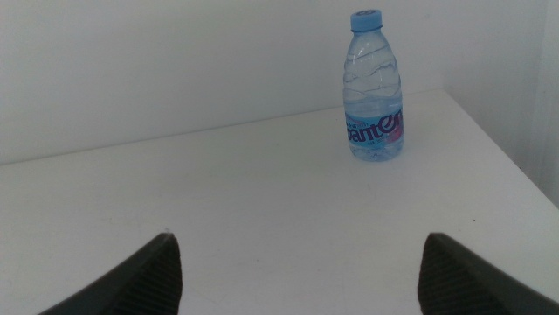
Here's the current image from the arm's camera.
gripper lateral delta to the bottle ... Right by 0.092 m.
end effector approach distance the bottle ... 0.330 m.
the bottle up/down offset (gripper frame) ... Up by 0.010 m.
